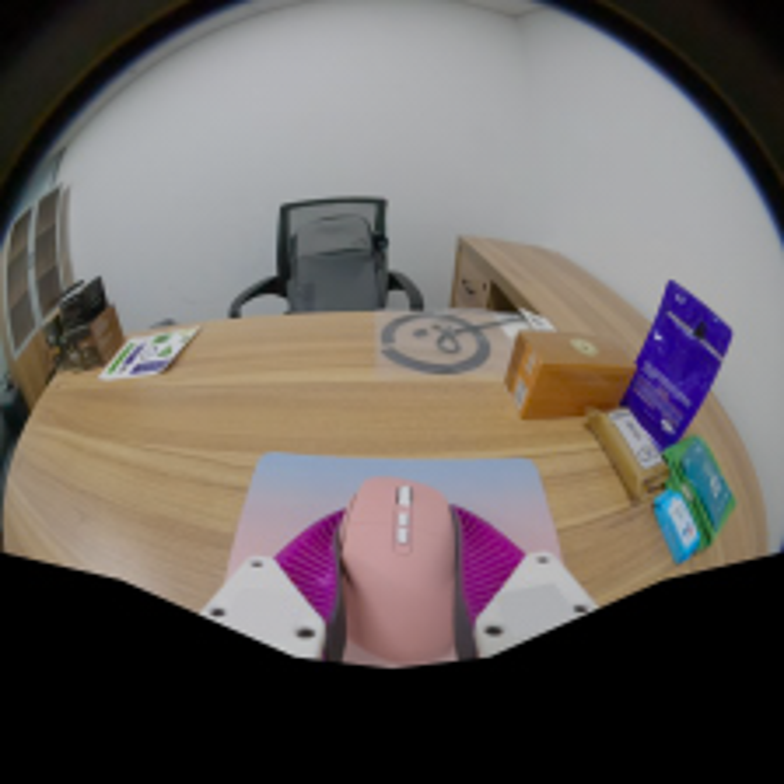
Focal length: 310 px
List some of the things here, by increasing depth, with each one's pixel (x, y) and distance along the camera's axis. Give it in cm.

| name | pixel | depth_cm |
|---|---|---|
| small brown package | [635, 460] | 24.2 |
| blue pink mouse pad | [288, 495] | 25.3 |
| brown cardboard box | [551, 376] | 30.1 |
| white green booklet | [145, 355] | 43.1 |
| black mesh office chair | [330, 253] | 102.9 |

